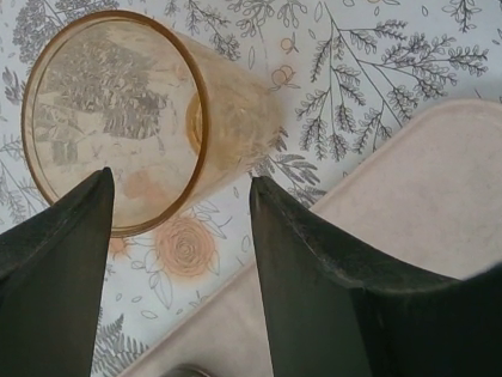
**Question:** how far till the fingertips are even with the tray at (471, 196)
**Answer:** About 4.4 cm.

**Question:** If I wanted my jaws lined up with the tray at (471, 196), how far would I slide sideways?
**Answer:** 14.8 cm right.

